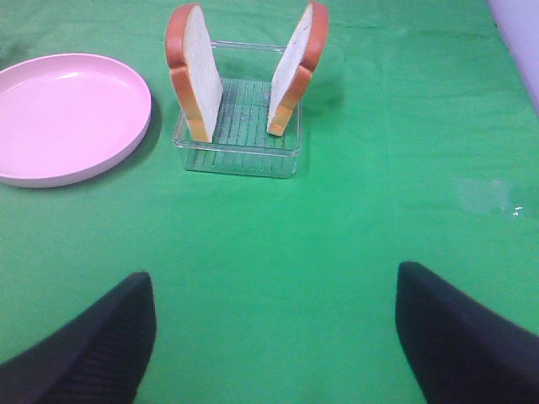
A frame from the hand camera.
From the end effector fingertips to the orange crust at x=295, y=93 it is thirty-six centimetres.
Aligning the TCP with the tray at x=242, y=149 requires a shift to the left.
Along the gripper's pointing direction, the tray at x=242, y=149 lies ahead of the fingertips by thirty-one centimetres.
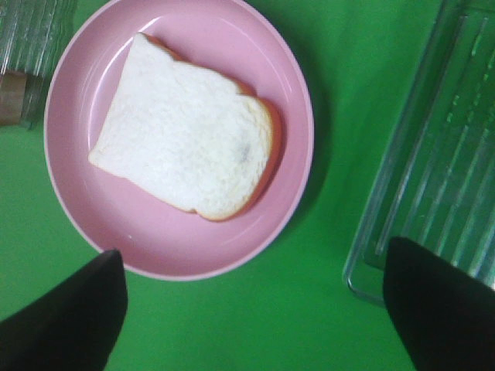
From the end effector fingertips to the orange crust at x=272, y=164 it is fifteen centimetres.
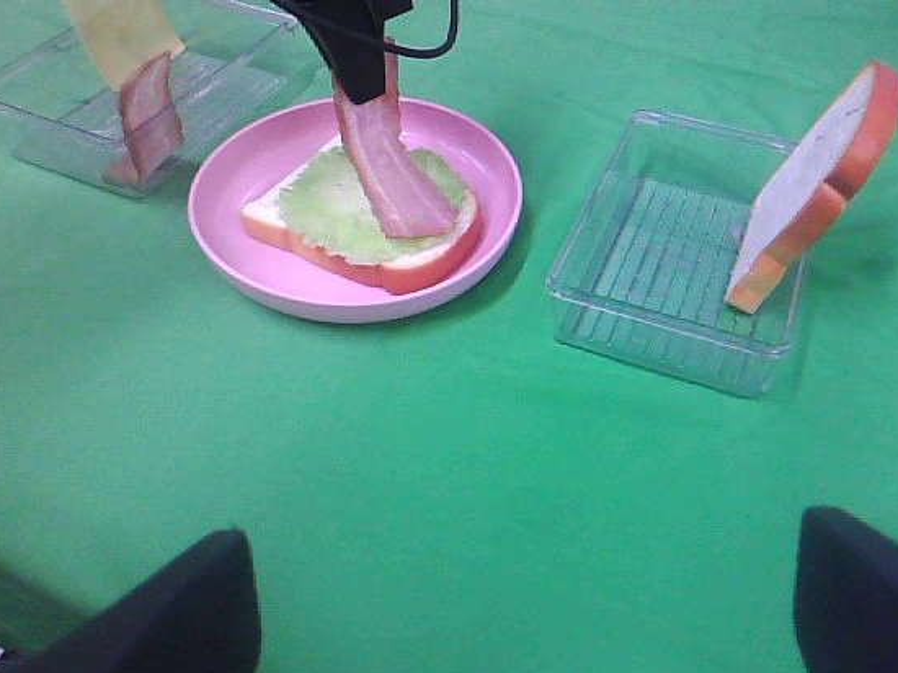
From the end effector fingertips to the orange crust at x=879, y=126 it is thirty-seven centimetres.
